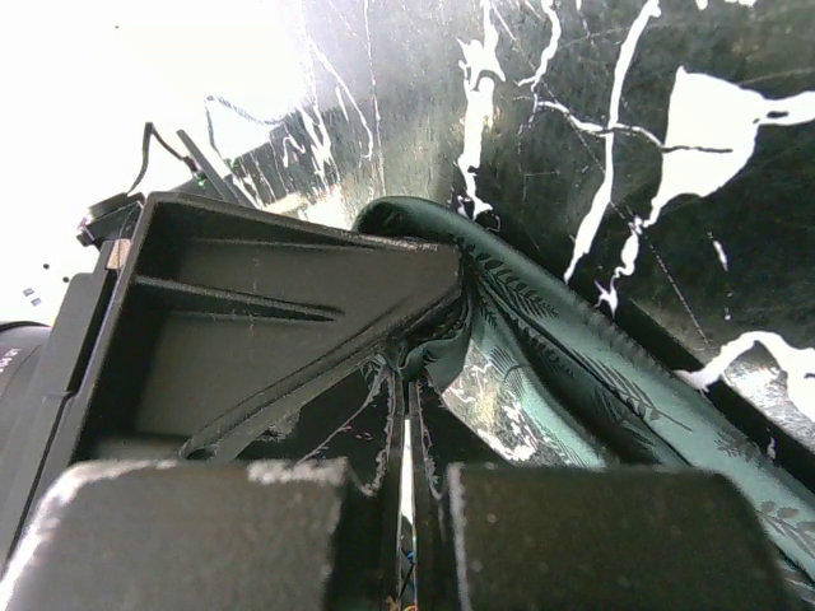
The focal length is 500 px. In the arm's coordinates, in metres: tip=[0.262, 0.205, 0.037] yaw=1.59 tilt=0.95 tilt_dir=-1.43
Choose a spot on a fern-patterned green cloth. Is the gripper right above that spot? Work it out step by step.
Fern-patterned green cloth: at (583, 397)
Going straight down, the gripper lands at: (450, 347)
Gap right in the image ≈ 0.038 m
Gap up in the image ≈ 0.016 m (measured in the arm's xy plane; from this camera angle, the point appears below the landing spot)
Image right, in the arm's axes = (cos(yaw), sin(yaw)) = (cos(1.59), sin(1.59)) = (-0.019, 1.000)
Image up, in the arm's axes = (-sin(yaw), cos(yaw)) = (-1.000, -0.019)
Move = gap right × image right + gap up × image up = 0.038 × (-0.019, 1.000) + 0.016 × (-1.000, -0.019) = (-0.017, 0.038) m
Goal = tip + move = (0.262, 0.205) + (-0.017, 0.038) = (0.245, 0.243) m
Distance to move = √((-0.017)² + 0.038²) = 0.042 m
Lined up (within 0.02 m)? 0.042 ≥ 0.02, so no
